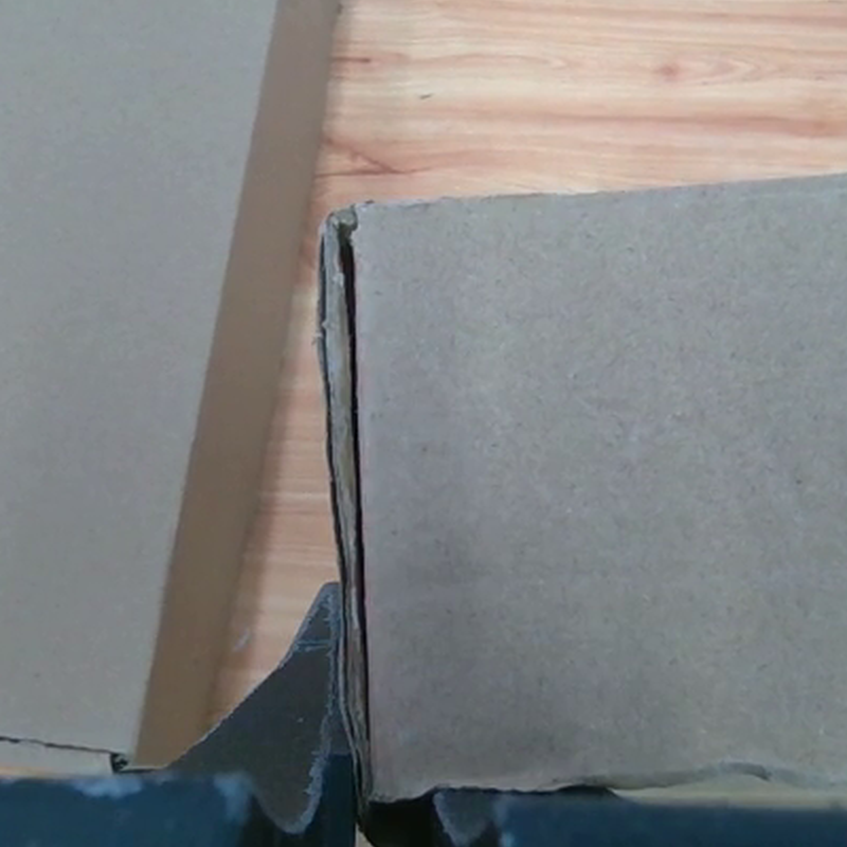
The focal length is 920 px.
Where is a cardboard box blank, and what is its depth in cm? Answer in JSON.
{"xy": [803, 443], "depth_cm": 8.9}
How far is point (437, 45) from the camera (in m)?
0.32
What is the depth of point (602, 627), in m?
0.09
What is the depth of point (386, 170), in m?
0.30
